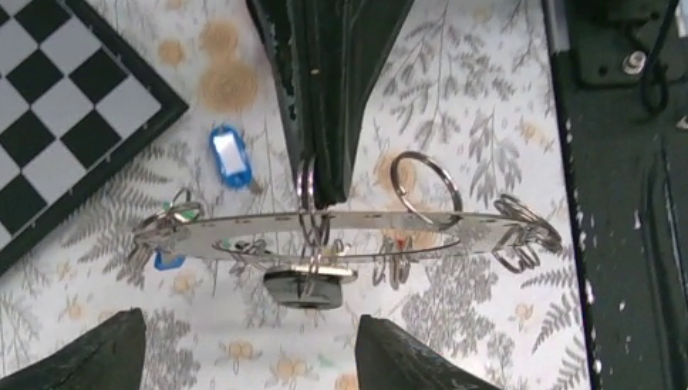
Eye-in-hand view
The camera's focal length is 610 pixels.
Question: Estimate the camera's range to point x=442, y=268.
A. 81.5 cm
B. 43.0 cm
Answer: B

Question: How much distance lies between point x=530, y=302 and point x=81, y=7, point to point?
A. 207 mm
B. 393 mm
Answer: B

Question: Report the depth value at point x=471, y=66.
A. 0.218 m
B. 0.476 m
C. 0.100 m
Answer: B

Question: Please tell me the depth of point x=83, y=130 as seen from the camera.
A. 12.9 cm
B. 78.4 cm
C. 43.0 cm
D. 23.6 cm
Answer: C

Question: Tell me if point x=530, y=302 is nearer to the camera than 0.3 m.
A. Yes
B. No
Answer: B

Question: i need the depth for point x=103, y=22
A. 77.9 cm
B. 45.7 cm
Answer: B

